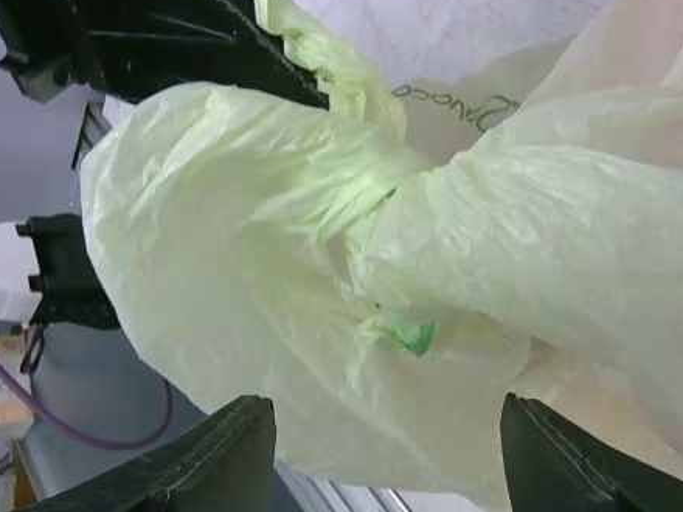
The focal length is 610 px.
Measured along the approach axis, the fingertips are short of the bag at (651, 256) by 0.8 inches.
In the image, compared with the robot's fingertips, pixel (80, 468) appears lower.
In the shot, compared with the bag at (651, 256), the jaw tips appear lower.
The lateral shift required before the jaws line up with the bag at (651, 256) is 2.5 inches right.
